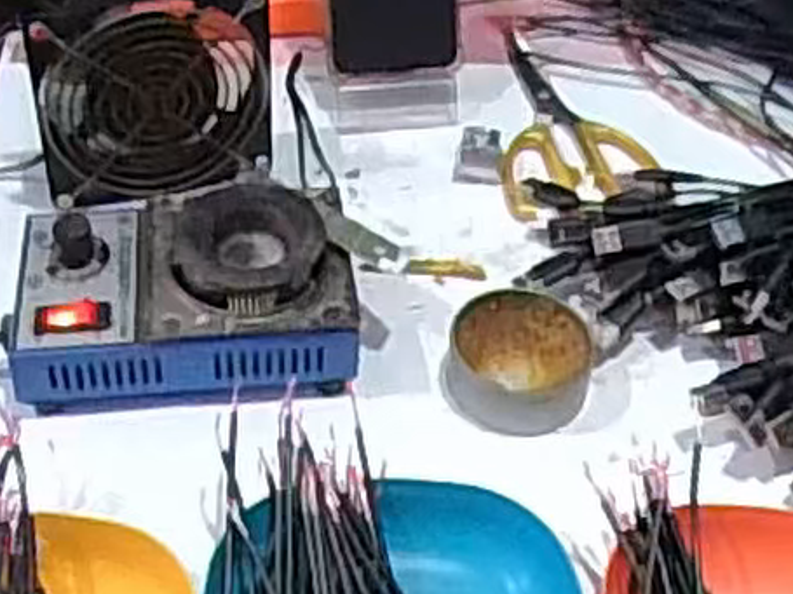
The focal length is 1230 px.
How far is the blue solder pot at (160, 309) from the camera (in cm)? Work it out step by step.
Opposite edges: (5, 320), (358, 291)
Physical span ≈ 16.1 cm
Span in pixels = √((358 - 5)² + (320 - 291)²) = 354 px
Distance = focal length · physical span / span in pixels = 1230 · 16.1 / 354 = 55.9 cm
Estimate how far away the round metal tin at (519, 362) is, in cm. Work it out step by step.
Opposite edges: (442, 365), (595, 365)
Physical span ≈ 6.9 cm
Span in pixels = 595 - 442 = 153 px
Distance = focal length · physical span / span in pixels = 1230 · 6.9 / 153 = 55.5 cm
